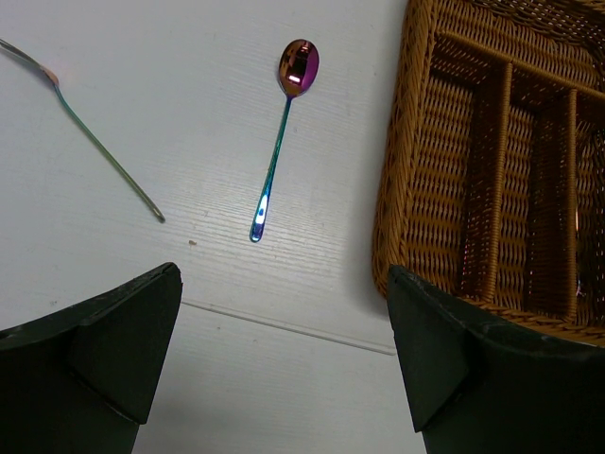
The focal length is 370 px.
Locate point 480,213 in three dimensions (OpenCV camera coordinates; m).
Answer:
(0.188, -0.018, 0.375)

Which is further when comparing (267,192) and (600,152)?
(600,152)

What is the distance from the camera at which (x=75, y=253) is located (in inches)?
12.33

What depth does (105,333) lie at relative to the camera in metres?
0.092

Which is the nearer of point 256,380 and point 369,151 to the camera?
point 256,380

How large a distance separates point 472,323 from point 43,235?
0.339m

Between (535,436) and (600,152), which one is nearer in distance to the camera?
(535,436)

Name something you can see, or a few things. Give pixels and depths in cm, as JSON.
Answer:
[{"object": "tray", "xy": [402, 189], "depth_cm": 31.6}, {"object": "iridescent purple spoon", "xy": [282, 142], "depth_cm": 37.3}]

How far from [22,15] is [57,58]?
49 millimetres

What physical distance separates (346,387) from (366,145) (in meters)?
0.244

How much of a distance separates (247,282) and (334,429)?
0.157 m

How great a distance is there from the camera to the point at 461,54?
38.9 cm

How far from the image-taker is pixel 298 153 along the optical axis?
0.375m

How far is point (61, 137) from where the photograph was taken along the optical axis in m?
0.326

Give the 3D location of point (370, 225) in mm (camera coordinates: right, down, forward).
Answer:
(77, -5, 381)

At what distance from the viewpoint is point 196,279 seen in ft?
1.091

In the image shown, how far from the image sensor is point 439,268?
38.1cm

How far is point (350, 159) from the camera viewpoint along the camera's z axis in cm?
38.8
